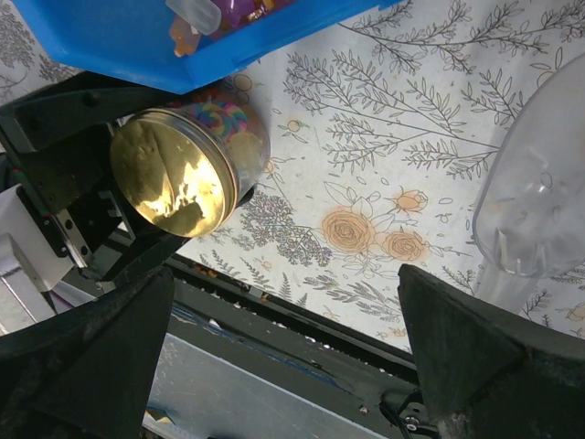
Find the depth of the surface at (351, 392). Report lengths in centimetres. 42.3
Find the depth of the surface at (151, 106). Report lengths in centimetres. 23.3
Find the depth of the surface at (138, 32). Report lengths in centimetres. 17.6
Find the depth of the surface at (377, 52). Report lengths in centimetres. 21.4
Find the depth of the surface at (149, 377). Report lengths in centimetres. 12.2
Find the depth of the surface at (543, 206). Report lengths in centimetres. 22.8
